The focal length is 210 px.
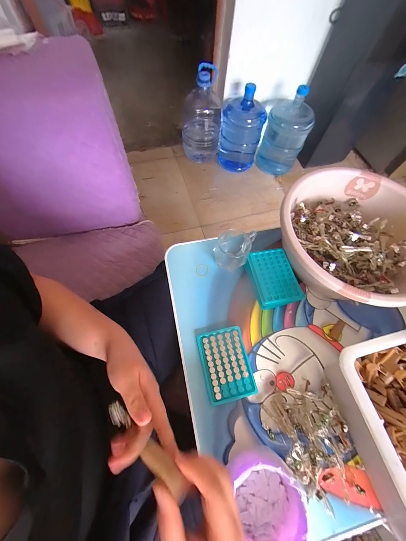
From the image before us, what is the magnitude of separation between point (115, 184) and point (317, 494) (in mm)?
754

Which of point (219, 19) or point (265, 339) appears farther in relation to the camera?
point (219, 19)

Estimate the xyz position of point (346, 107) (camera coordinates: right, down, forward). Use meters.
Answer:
(0.785, -0.890, 1.153)

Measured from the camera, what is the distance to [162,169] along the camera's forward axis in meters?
1.302

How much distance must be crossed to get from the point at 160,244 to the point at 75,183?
0.847ft

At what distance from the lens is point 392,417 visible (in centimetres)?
32.5

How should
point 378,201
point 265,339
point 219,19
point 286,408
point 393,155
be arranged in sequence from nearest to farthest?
point 286,408, point 265,339, point 378,201, point 219,19, point 393,155

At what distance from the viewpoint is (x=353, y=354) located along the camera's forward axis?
33.9cm

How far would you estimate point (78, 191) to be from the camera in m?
0.546

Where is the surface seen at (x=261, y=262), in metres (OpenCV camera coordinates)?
(0.134, -0.019, 0.484)

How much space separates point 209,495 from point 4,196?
27.81 inches

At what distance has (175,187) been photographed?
1.300 meters

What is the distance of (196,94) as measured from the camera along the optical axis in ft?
3.701

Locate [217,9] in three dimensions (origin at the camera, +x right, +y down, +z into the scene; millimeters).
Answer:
(77, -1338, 1083)

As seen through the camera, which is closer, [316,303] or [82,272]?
[316,303]

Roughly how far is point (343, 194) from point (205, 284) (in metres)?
0.432

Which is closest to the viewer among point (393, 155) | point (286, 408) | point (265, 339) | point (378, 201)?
point (286, 408)

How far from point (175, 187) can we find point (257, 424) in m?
1.245

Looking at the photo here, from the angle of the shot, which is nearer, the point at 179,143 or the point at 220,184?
the point at 220,184

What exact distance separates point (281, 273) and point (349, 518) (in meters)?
0.432

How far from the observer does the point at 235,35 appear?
1062mm

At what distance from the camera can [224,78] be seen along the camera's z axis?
4.276 feet

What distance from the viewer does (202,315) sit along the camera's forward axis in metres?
0.473
